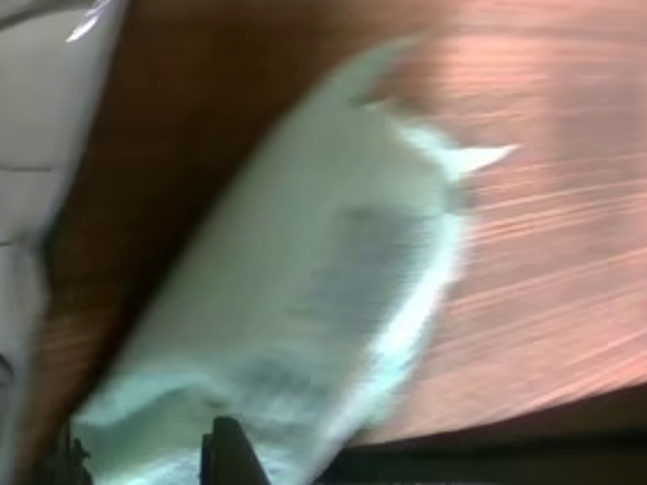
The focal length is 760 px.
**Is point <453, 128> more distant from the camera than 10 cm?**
yep

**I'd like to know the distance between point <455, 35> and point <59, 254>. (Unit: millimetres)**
92 mm

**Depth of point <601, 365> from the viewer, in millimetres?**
281 mm

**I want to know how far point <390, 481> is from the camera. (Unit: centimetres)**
14.5 cm

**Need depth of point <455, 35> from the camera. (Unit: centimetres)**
15.7 cm

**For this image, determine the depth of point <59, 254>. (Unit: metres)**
0.110 m

